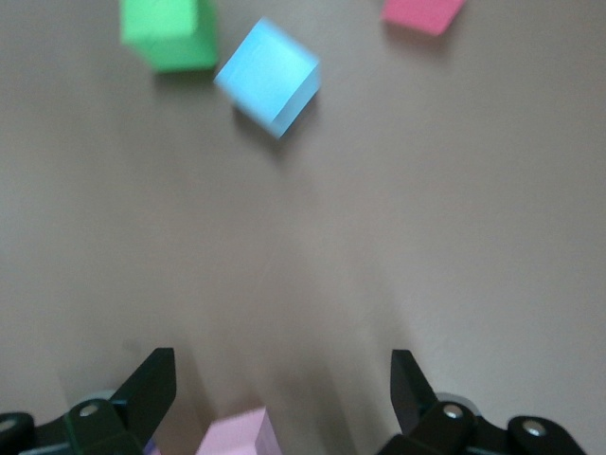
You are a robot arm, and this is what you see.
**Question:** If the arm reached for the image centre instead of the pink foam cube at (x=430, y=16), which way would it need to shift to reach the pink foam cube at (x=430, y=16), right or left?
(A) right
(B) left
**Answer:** (A)

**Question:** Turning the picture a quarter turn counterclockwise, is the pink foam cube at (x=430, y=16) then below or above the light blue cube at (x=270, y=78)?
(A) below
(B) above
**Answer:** (B)

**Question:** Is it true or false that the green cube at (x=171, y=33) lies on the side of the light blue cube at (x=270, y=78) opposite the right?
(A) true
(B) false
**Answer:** (A)

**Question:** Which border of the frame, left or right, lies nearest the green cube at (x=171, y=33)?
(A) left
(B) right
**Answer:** (A)

